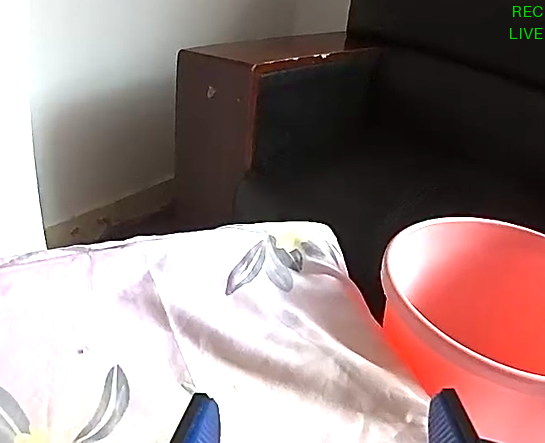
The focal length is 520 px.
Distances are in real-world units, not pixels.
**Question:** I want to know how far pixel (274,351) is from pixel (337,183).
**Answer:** roughly 59.7 cm

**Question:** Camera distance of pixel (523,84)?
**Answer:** roughly 104.2 cm

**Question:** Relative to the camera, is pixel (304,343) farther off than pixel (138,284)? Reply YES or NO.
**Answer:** NO

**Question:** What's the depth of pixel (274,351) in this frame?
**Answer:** roughly 33.6 cm

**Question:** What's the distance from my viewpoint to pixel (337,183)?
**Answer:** roughly 90.2 cm

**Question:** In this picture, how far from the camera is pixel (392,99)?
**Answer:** roughly 116.5 cm

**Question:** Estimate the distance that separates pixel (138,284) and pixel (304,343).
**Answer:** roughly 13.9 cm

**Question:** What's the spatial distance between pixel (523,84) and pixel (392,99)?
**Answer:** roughly 30.5 cm

